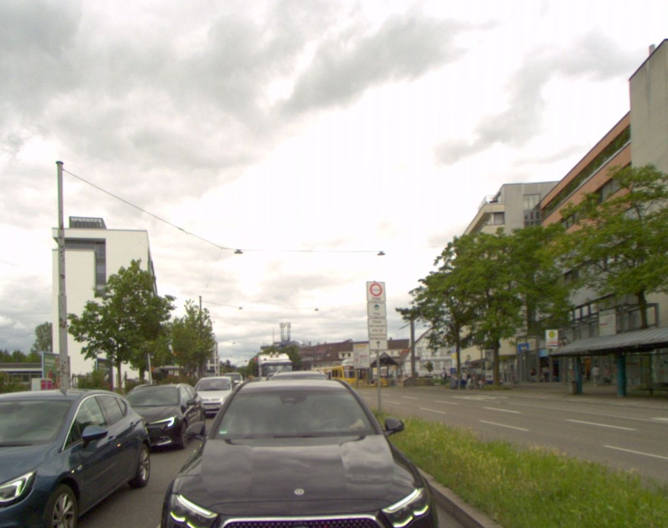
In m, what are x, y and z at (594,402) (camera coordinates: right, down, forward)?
(12.87, 6.98, 25.17)

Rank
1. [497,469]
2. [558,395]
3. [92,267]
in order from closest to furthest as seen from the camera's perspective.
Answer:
[497,469] < [558,395] < [92,267]

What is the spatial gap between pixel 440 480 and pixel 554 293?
115 ft

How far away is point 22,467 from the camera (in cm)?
386

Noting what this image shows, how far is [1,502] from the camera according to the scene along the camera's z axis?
3431mm

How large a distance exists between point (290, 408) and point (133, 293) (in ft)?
82.4

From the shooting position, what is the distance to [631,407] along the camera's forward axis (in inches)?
896

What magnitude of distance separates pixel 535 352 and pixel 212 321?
37921 millimetres

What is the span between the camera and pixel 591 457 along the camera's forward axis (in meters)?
9.82

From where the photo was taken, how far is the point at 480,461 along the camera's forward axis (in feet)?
23.1

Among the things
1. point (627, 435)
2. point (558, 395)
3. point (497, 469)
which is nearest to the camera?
point (497, 469)

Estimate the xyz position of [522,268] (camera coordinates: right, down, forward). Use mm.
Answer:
(13609, 662, 38848)

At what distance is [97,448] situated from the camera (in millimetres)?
4615

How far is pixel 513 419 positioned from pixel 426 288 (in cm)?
2873

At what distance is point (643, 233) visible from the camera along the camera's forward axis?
1172 inches

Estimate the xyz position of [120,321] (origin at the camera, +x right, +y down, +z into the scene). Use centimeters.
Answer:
(-1233, 320, 2763)

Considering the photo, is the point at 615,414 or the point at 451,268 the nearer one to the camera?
the point at 615,414

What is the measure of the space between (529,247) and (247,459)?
38356mm

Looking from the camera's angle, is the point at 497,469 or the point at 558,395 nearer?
the point at 497,469

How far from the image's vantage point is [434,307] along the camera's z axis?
138ft

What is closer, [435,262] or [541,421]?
[541,421]

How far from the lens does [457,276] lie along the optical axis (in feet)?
132

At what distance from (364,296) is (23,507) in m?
11.7
